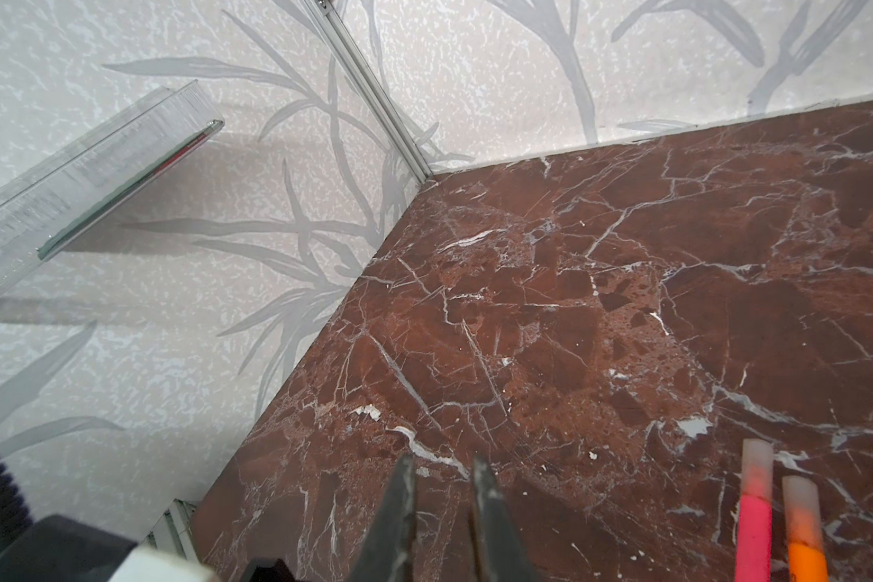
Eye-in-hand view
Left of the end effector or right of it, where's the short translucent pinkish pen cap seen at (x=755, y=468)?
Right, judging by the image.
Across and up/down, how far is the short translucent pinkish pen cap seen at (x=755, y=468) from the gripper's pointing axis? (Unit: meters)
The gripper should go 0.210 meters right and 0.127 meters down.
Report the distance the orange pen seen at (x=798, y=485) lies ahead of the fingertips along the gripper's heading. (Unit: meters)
About 0.076 meters, forward only.
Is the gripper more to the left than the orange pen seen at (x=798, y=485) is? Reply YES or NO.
YES.
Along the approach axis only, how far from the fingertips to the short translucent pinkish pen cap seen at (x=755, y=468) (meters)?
0.089 meters.
